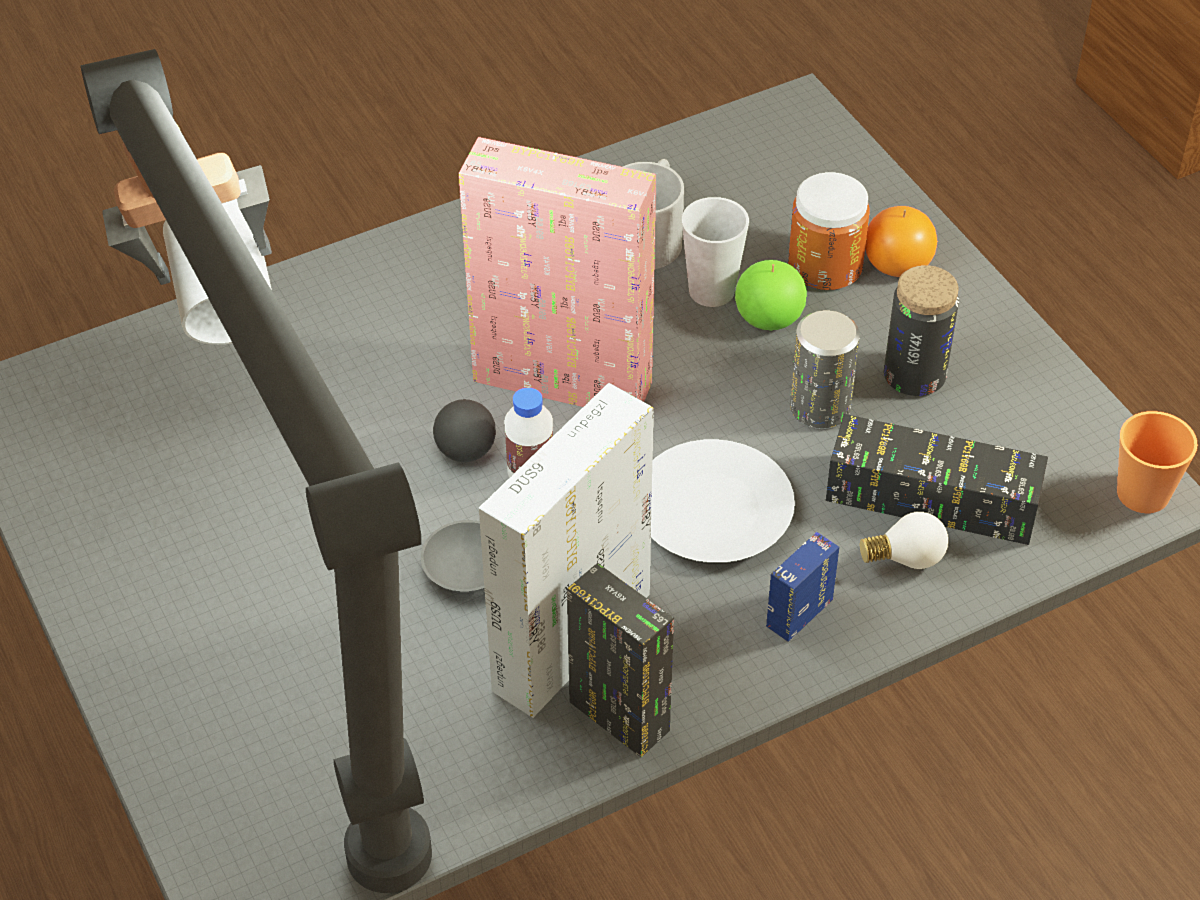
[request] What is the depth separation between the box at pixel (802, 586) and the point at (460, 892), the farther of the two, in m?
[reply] 0.86 meters
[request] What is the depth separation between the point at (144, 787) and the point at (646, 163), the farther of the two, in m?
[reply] 0.45 meters
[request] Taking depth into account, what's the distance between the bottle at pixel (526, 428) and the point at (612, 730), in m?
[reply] 0.34 meters
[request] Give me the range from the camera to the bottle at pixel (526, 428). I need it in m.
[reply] 2.24 meters
